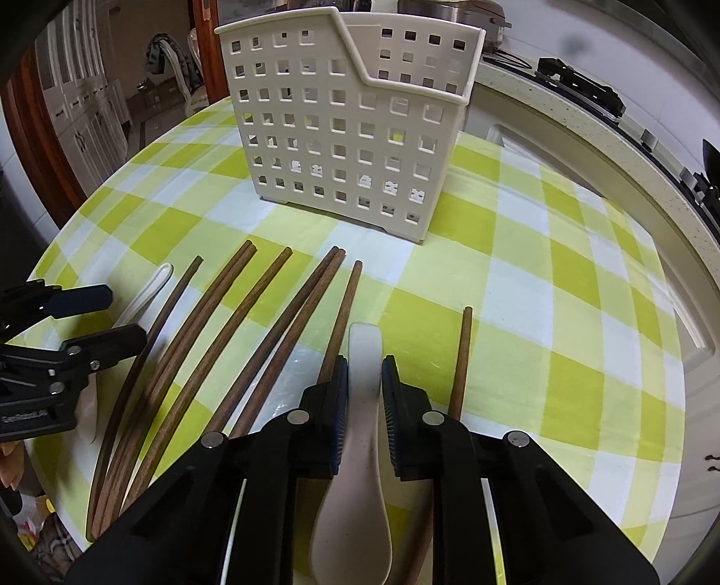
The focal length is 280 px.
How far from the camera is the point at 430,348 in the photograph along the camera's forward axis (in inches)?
5.90

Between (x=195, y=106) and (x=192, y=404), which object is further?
(x=195, y=106)

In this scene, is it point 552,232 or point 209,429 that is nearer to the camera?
point 209,429

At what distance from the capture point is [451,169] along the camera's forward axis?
25.1cm

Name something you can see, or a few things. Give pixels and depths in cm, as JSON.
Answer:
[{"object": "wide white spoon", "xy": [355, 503], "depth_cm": 9.1}, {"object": "chopsticks", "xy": [230, 330], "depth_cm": 14.9}]

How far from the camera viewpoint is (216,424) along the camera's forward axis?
120mm

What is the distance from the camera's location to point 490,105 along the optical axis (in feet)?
1.210

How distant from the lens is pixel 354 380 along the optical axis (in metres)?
0.121

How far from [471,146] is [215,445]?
1.202 feet

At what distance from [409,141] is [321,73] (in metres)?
0.060

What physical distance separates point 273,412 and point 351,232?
0.130m

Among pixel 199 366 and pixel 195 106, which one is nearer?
pixel 199 366

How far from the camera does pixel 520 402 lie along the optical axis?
132 millimetres

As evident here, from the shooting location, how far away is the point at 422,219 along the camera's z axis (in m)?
0.170

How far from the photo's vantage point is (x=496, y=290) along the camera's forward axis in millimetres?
173

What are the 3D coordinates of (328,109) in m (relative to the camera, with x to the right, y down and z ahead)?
(-0.018, -0.103, 0.127)

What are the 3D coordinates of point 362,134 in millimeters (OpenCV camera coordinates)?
(0, -90, 135)

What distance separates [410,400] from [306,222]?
15.5 cm
